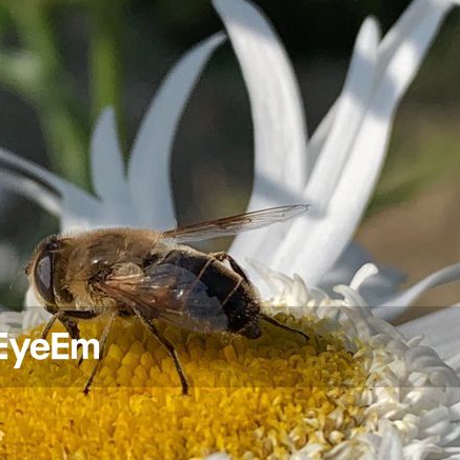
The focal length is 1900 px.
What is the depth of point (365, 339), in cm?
11.5
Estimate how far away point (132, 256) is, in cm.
11.6
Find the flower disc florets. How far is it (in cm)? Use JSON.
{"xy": [153, 438], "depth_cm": 10.4}
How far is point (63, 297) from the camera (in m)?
0.116
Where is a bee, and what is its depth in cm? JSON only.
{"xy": [153, 280], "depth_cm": 11.1}
